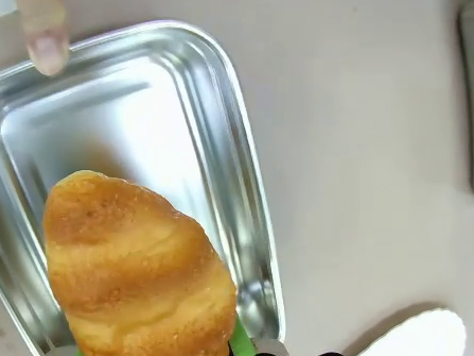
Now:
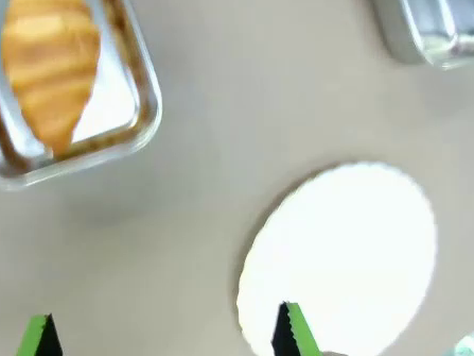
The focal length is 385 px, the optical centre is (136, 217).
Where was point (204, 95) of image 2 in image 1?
[303, 260]
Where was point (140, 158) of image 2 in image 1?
hidden
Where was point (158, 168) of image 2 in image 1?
hidden
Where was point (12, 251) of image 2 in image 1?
out of view
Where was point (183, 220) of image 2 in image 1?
out of view
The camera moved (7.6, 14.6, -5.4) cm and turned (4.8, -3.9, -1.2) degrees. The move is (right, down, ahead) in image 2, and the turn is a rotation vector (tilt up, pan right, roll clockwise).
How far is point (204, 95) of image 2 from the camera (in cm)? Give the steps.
Match in image 1: (303, 260)
Lens distortion: too large to triangulate
Depth by eye ~ 28.6 cm
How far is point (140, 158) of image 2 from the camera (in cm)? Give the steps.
Match in image 1: hidden, so can't triangulate
Depth by eye ~ 29.7 cm
